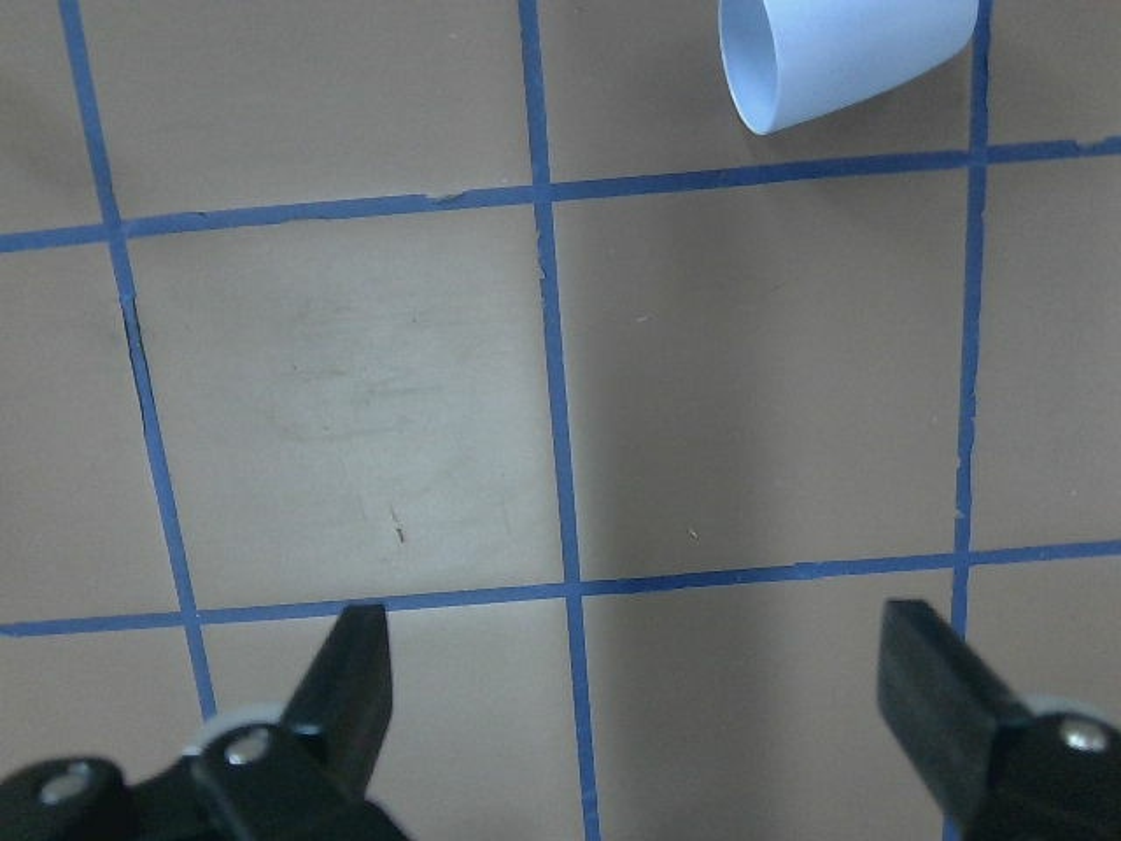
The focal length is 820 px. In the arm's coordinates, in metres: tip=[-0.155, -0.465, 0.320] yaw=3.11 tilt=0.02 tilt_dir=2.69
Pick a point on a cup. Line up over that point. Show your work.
Cup: pixel (803, 60)
Going straight down, the gripper lands at: (594, 365)
Offset right in the image ≈ 0.093 m
Offset up in the image ≈ 0.147 m
Image right, in the arm's axes = (cos(yaw), sin(yaw)) = (cos(3.11), sin(3.11)) = (-1.000, 0.032)
Image up, in the arm's axes = (-sin(yaw), cos(yaw)) = (-0.032, -1.000)
Move = offset right × image right + offset up × image up = 0.093 × (-1.000, 0.032) + 0.147 × (-0.032, -1.000) = (-0.098, -0.144) m
Goal = tip + move = (-0.155, -0.465) + (-0.098, -0.144) = (-0.253, -0.609) m
Distance to move = √((-0.098)² + (-0.144)²) = 0.174 m
Lined up to begin with (within 0.02 m)? 0.174 ≥ 0.02, so no
